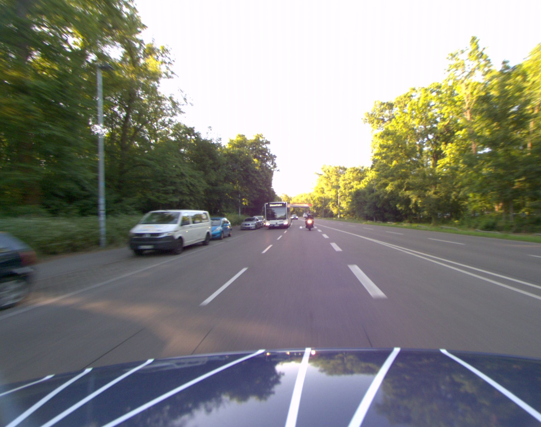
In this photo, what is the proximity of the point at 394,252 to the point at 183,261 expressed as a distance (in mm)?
8296

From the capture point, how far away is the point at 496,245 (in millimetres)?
10275

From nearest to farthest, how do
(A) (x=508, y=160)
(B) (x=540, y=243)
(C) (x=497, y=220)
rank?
(B) (x=540, y=243)
(A) (x=508, y=160)
(C) (x=497, y=220)

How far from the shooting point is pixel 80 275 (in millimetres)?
8994

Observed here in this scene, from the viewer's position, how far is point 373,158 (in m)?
41.6

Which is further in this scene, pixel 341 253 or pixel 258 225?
pixel 258 225

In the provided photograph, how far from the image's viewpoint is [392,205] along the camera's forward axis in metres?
38.0

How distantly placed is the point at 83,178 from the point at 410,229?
22.0 m

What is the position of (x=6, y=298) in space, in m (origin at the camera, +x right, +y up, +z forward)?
(-4.64, -1.53, 5.46)

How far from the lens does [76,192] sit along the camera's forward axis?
1691cm

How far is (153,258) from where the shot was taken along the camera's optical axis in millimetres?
11897

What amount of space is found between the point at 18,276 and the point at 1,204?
415 inches

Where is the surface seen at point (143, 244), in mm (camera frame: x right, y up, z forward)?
(-4930, -1246, 11352)

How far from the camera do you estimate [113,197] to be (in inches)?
746

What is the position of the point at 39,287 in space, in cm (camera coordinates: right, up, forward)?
(-565, -185, 748)

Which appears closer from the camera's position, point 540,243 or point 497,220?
point 540,243

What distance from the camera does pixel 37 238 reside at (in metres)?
10.7

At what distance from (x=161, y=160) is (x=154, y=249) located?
12.7 meters

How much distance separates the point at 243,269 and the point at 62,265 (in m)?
6.72

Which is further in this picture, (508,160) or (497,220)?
(497,220)

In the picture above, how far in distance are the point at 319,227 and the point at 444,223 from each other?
13.1 m

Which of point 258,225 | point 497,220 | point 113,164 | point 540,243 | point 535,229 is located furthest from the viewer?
point 258,225

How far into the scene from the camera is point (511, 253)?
26.8 ft
